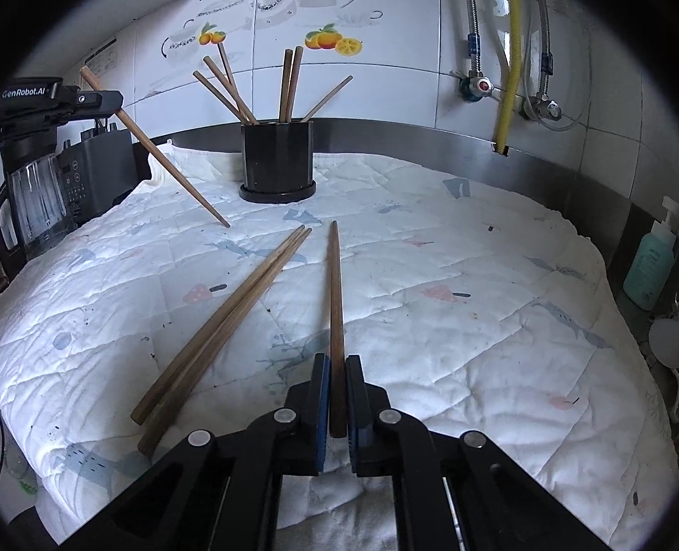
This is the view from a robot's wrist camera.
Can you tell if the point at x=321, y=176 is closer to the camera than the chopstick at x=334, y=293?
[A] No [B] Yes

A

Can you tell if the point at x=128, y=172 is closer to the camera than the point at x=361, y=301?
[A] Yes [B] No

B

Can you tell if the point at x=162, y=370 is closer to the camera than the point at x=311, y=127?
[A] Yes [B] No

A

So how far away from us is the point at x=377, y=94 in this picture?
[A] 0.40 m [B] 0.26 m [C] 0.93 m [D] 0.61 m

A

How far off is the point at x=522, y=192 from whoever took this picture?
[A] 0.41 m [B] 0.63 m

A

